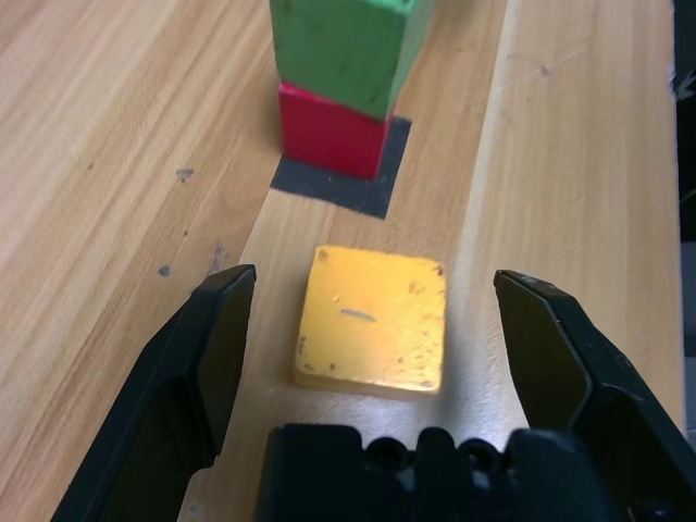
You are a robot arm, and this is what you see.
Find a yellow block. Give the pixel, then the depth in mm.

(373, 331), 116 millimeters

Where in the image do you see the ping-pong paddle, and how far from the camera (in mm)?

I don't see the ping-pong paddle anywhere in the frame.

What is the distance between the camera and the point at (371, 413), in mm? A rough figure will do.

Estimated at 142 millimeters.

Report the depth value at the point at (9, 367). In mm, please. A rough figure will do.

About 140 millimeters.

